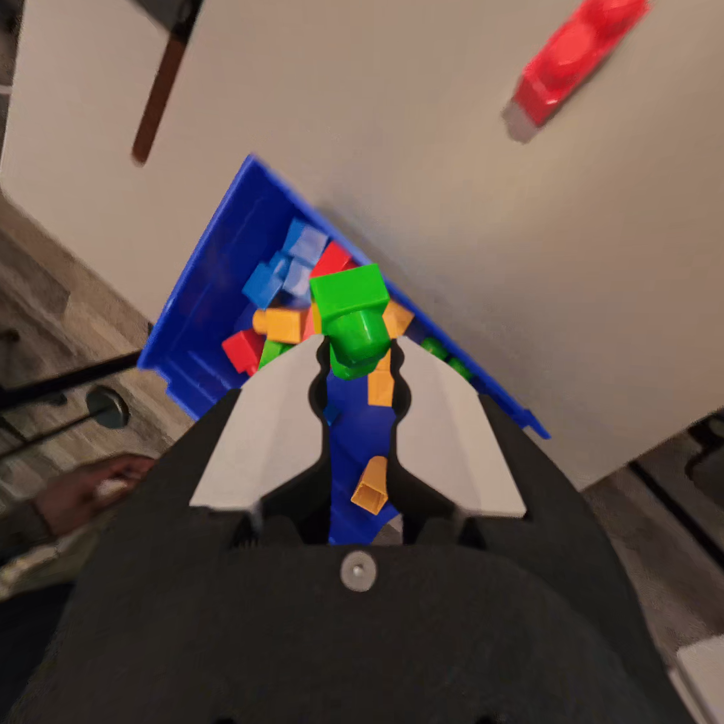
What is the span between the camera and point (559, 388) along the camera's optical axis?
294mm

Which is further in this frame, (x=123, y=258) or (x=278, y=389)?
(x=123, y=258)

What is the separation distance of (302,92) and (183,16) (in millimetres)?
134

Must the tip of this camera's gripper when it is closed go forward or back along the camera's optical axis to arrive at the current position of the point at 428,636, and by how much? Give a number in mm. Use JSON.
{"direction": "back", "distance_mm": 101}

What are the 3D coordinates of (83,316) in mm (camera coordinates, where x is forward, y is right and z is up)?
(1416, -1300, 210)

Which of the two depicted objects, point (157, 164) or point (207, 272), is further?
point (157, 164)

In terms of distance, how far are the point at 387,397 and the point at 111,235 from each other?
14.99 inches

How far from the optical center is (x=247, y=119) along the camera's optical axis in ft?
0.95

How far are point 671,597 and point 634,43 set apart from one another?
172.7 cm

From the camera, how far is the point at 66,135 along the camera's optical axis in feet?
1.11

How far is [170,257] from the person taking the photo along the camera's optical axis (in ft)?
1.17

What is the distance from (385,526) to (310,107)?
126.4 centimetres

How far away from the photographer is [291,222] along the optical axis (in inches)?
11.30

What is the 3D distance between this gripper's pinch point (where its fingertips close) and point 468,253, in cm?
18.9

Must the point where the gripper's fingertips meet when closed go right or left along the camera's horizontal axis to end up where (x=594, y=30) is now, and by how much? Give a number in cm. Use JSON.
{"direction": "right", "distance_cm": 13.9}

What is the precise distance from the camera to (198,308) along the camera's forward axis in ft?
0.92

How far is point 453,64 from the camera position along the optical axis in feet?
0.78

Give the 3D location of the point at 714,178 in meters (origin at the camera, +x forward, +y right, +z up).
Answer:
(0.222, 0.258, 0.134)

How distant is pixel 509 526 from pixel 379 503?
28.5 centimetres

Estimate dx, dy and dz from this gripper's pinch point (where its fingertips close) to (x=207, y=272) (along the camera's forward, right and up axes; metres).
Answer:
(0.108, -0.127, 0.065)

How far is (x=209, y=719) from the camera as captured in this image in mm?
36

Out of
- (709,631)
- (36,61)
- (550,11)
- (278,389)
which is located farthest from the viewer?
(709,631)

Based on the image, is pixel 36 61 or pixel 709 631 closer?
pixel 36 61

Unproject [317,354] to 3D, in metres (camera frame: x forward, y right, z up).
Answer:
(0.111, -0.016, 0.003)

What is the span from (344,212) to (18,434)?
239.2cm

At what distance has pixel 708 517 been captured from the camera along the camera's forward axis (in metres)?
1.01

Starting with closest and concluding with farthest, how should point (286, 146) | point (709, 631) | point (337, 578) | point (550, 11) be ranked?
point (337, 578), point (550, 11), point (286, 146), point (709, 631)
